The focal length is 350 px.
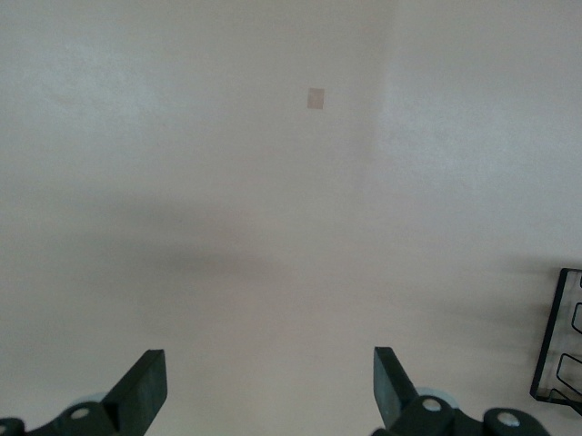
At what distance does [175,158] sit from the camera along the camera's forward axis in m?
0.55

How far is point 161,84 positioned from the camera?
0.53m

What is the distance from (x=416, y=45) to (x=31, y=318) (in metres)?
0.76

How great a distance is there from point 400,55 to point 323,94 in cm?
12.5

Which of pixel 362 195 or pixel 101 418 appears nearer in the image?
pixel 101 418

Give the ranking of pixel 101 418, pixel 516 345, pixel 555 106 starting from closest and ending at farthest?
pixel 101 418 → pixel 555 106 → pixel 516 345

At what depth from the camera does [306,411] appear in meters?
0.60

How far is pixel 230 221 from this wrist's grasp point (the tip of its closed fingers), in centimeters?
41.0

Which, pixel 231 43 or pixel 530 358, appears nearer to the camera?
pixel 231 43

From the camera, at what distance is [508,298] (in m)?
0.56

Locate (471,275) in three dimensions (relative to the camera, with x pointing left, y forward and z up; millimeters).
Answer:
(-284, 561, -86)

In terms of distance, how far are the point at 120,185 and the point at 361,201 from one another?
381 millimetres

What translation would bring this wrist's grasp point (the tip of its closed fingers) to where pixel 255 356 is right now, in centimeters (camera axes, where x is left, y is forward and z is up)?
(5.5, 42.8, -16.4)

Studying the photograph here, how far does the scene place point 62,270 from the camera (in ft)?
1.91

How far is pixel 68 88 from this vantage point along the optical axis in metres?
0.54

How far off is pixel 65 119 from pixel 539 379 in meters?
0.87

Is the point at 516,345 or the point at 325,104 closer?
the point at 325,104

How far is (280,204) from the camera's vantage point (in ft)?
1.81

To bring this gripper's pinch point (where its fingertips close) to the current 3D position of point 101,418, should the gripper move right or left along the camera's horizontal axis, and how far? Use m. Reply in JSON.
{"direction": "left", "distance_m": 0.045}

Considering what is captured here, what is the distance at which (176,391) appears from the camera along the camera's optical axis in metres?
0.61

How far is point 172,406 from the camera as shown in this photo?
611mm

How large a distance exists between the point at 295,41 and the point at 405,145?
0.23m

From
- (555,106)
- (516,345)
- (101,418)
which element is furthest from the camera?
(516,345)

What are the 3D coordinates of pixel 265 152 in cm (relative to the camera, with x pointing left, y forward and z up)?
(4.3, 54.1, 10.7)

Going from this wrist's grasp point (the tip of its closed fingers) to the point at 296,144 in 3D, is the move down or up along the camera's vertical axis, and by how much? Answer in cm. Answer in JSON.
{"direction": "up", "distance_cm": 18.0}

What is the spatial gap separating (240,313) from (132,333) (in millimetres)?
190

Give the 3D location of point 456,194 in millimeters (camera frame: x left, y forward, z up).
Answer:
(-250, 542, 42)
